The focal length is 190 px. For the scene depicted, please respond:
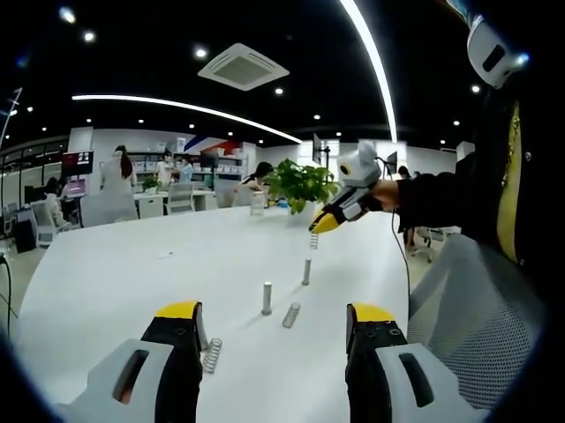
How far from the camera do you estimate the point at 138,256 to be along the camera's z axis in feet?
1.387

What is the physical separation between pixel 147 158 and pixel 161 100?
2.309m

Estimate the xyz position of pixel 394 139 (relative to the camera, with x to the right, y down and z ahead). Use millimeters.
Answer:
(3445, -2375, 4429)

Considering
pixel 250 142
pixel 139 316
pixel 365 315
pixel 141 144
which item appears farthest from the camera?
pixel 250 142

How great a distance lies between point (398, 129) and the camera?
3819 mm

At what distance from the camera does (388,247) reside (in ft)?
2.089

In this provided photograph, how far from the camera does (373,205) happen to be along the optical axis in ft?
1.152

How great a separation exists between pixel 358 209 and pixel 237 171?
629.3 cm

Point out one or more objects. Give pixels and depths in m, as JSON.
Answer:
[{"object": "potted plant", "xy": [300, 184], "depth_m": 0.879}]

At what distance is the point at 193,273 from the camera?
1.267 feet

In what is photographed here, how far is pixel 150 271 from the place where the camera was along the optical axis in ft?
1.163

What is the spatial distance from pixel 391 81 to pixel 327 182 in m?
3.007

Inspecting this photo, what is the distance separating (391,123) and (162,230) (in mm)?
4789

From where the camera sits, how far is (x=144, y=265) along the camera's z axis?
1.236ft

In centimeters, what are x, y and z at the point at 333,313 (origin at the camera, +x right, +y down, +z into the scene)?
(9.4, 16.2, 28.2)

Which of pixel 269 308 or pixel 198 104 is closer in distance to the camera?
pixel 269 308

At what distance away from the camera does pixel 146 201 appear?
7.585ft

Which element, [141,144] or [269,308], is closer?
[269,308]
